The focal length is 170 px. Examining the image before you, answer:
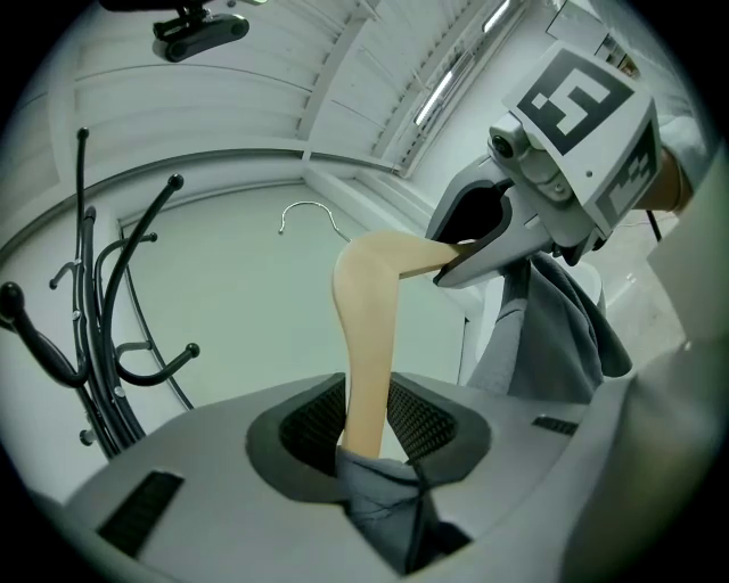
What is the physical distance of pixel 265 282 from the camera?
758 mm

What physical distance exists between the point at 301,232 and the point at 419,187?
4237 mm

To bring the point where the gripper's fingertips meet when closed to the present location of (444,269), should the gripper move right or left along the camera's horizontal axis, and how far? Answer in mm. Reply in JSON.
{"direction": "right", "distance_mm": 61}

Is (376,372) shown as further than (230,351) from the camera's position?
No

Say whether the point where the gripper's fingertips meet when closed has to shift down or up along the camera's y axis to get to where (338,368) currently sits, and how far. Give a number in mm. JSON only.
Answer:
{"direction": "down", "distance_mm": 275}

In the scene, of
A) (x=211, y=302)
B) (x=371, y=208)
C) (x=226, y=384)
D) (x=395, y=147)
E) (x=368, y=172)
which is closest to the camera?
(x=226, y=384)

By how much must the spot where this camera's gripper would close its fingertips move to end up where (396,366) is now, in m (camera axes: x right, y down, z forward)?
(0.150, 0.331, 0.704)

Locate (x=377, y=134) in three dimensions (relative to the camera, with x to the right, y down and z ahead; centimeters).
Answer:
(21.1, -274.0, 241.5)

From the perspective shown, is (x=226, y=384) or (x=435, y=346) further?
(x=435, y=346)

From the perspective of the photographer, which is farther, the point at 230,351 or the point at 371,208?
the point at 371,208

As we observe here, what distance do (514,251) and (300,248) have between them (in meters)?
1.07

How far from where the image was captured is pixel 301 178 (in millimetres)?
1598

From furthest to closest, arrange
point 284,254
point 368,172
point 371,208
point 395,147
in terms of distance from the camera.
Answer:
point 395,147
point 368,172
point 371,208
point 284,254

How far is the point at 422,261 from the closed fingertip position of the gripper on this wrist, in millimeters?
91

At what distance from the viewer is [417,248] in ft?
0.45

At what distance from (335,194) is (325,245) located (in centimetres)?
74.4

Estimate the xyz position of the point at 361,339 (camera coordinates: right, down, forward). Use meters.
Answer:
(-0.002, 0.032, 0.106)

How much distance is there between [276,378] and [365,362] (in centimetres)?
61.2

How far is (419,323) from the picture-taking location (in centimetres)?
108.3

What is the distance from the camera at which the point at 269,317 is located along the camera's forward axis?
2.199 feet

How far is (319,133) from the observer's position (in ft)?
5.24

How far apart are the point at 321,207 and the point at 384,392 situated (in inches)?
64.06

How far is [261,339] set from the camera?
0.60 metres

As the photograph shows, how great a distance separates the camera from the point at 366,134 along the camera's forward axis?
2.22m

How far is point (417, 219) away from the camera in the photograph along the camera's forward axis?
227.6 centimetres

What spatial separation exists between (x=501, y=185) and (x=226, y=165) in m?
1.62

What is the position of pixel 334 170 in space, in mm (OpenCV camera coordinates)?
(-404, -1551, 1939)
